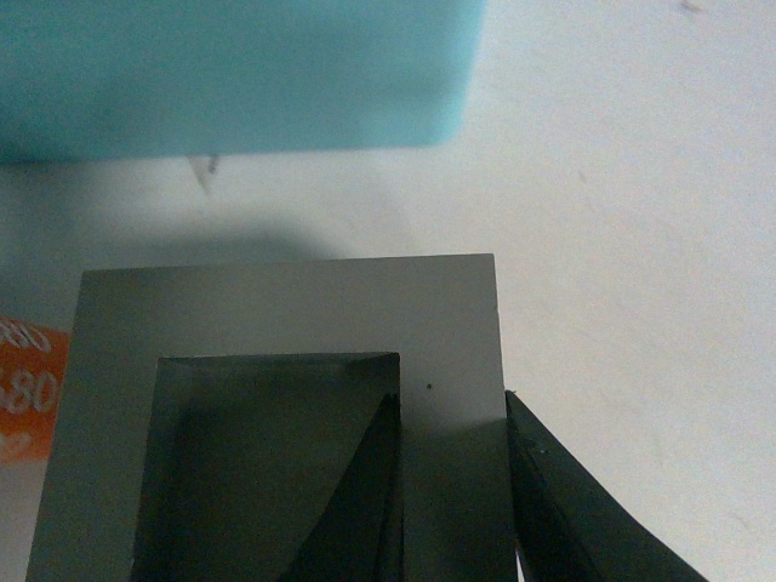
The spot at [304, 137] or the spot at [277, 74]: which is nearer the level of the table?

The spot at [304, 137].

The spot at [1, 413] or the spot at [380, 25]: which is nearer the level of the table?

The spot at [1, 413].

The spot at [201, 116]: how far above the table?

3.6 cm.

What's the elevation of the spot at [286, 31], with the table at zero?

7.3 cm.

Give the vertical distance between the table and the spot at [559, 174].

0.0 cm.

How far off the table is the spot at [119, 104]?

4.5 cm.

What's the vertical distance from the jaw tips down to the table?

7.0 cm.

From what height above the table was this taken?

17.3 cm.

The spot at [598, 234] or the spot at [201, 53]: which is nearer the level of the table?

The spot at [598, 234].

